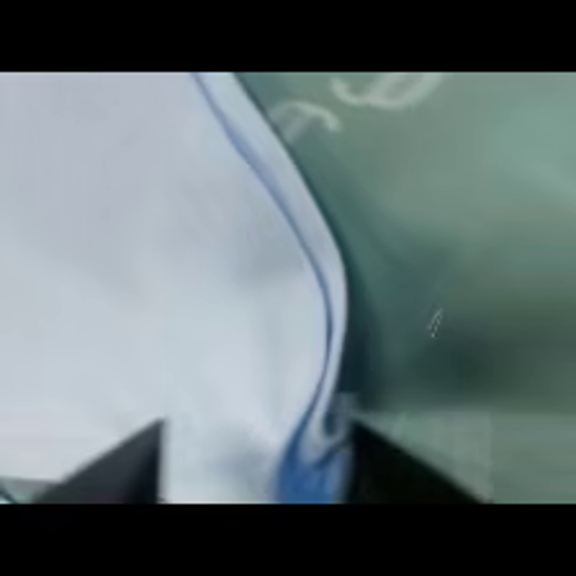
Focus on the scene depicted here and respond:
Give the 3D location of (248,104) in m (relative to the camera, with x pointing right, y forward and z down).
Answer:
(0.000, 0.130, -0.047)

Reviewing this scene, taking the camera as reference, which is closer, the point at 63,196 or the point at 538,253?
the point at 538,253

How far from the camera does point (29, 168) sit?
18.3 centimetres

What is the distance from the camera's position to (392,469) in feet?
0.51

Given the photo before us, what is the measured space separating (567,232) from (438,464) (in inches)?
3.36

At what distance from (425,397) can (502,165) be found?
0.07m

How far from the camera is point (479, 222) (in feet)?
0.40

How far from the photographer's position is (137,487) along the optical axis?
0.536ft

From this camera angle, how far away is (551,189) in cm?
11.0

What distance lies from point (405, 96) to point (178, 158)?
0.06m

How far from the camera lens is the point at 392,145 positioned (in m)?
0.12

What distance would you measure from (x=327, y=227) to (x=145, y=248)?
0.210 feet

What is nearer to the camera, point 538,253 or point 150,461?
point 538,253

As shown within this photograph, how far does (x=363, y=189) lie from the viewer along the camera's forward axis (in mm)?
129

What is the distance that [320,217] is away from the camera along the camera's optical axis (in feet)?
0.45

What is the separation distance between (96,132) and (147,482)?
0.330 ft

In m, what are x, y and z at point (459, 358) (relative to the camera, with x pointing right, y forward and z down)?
(0.052, 0.146, 0.010)

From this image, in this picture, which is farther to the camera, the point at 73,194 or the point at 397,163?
the point at 73,194

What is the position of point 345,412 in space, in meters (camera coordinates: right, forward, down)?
(0.030, 0.182, 0.029)

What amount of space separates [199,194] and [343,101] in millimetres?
49

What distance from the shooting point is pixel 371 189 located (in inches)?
5.04
